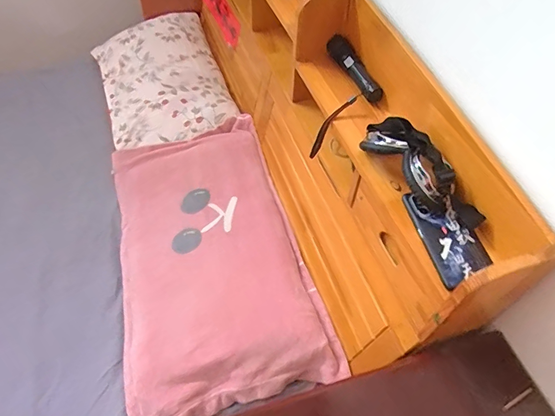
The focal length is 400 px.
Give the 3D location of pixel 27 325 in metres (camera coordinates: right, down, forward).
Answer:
(-0.656, 0.308, 0.989)

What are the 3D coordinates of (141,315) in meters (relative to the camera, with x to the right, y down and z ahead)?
(-0.314, 0.247, 0.883)

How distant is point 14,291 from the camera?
109.2 centimetres

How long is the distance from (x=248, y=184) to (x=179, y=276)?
1.023ft

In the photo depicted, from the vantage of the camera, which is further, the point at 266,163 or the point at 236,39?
the point at 236,39

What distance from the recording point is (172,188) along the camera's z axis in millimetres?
1140

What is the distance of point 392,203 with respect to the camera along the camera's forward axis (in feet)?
2.015

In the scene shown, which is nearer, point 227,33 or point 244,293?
point 244,293

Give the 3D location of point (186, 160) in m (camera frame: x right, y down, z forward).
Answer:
(-0.273, -0.138, 1.174)

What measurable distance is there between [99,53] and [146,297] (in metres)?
1.084

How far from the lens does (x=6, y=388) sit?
877mm

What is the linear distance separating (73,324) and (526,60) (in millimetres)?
1838

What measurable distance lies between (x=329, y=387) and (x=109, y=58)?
55.00 inches

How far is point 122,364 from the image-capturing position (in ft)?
2.855

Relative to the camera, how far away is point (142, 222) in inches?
42.47

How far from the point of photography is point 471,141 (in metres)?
0.594

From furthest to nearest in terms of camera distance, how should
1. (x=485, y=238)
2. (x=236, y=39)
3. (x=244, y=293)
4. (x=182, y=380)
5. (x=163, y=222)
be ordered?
(x=236, y=39)
(x=163, y=222)
(x=244, y=293)
(x=182, y=380)
(x=485, y=238)

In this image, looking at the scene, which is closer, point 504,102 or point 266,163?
point 266,163

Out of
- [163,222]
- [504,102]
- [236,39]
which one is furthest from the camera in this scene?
[504,102]

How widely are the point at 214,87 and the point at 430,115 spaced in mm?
860

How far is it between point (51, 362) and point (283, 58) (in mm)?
954

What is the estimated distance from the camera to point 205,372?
0.785 meters

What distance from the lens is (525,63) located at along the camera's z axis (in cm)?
163.0
